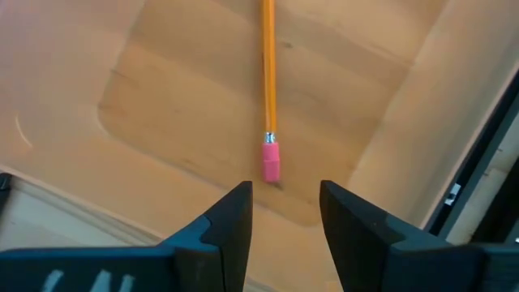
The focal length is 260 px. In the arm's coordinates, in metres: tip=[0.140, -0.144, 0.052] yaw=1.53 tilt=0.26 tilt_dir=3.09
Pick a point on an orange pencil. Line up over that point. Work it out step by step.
Orange pencil: at (268, 68)
Where the gripper would land: (280, 166)
Offset right in the image ≈ -0.009 m
Offset up in the image ≈ 0.061 m
Image right, in the arm's axes = (cos(yaw), sin(yaw)) = (cos(1.53), sin(1.53)) = (0.041, 0.999)
Image up, in the arm's axes = (-sin(yaw), cos(yaw)) = (-0.999, 0.041)
Move = offset right × image right + offset up × image up = -0.009 × (0.041, 0.999) + 0.061 × (-0.999, 0.041) = (-0.061, -0.006) m
New position = tip + move = (0.140, -0.144) + (-0.061, -0.006) = (0.079, -0.150) m
Distance to move = √((-0.061)² + (-0.006)²) = 0.061 m
Lined up before the move (within 0.02 m)? 0.061 ≥ 0.02, so no
